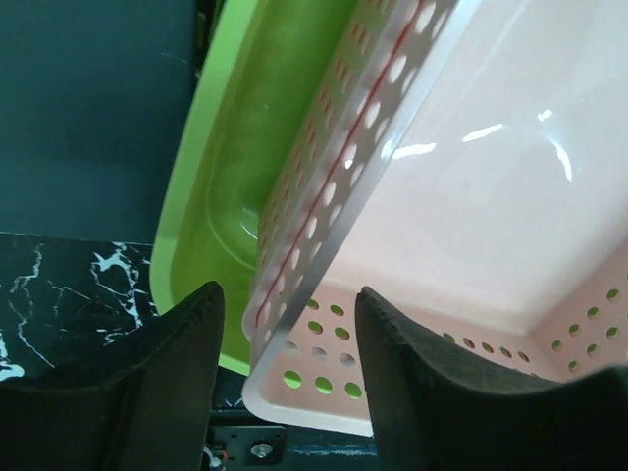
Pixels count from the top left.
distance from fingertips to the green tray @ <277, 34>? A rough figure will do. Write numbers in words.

twelve centimetres

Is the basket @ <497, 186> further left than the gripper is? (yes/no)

no

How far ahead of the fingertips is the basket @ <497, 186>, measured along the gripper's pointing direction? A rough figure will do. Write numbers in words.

seven centimetres

